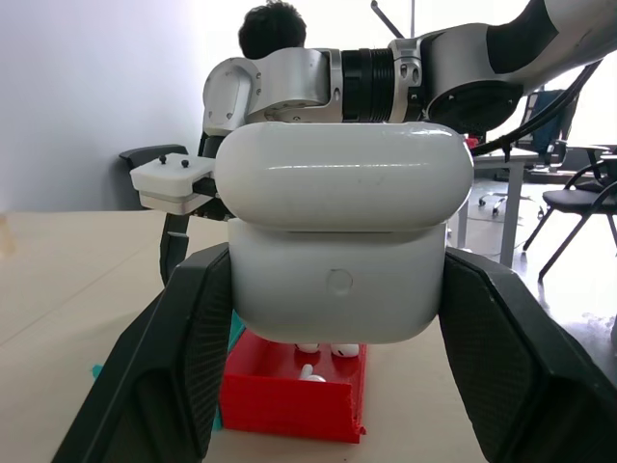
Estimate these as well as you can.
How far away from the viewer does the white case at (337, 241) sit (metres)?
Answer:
0.083 metres.
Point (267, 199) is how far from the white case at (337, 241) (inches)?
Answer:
0.7 inches.
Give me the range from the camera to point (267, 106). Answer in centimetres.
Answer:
26.9 centimetres.
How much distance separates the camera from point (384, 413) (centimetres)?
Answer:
23.1 centimetres.
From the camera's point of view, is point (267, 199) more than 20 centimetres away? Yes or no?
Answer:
No.
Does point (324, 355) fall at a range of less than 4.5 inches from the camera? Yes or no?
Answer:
No.
